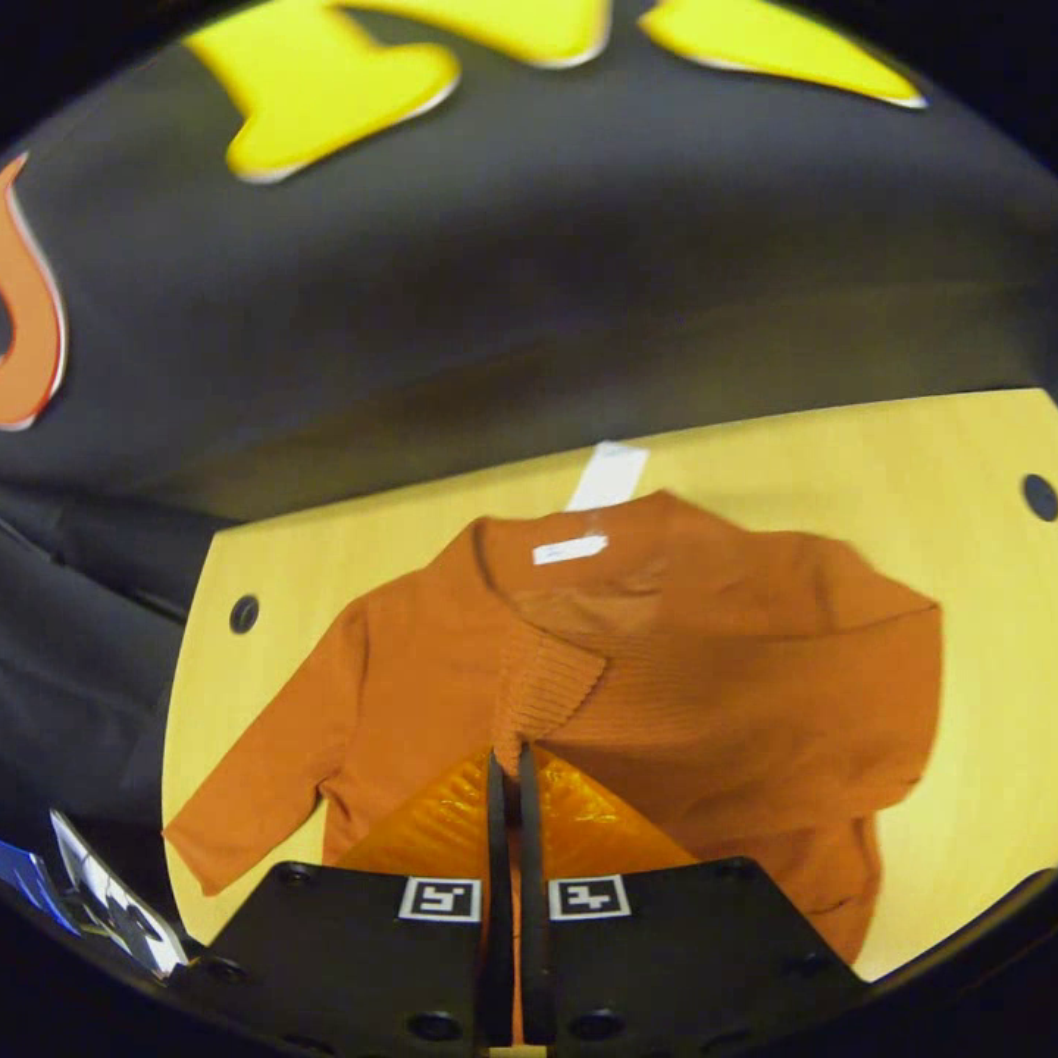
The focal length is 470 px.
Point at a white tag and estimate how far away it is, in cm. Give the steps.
Location: (570, 550)
Edges: (532, 558), (605, 541)
Apparent size = √((605 − 532)² + (558 − 541)²) = 75 px
Physical size ≈ 6.2 cm
Distance = focal length × physical size / apparent size = 470 × 6.2 / 75 = 38.9 cm
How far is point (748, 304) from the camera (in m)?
0.242
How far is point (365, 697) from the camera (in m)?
0.370
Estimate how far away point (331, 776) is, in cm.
33.7
